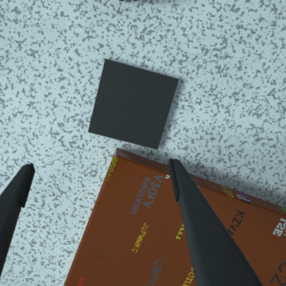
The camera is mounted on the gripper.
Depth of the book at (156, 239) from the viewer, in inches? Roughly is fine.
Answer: 7 in
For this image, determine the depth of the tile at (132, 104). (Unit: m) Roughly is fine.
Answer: 0.17 m
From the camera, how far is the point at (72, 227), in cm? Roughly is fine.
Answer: 19 cm
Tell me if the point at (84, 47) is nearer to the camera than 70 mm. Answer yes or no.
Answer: no
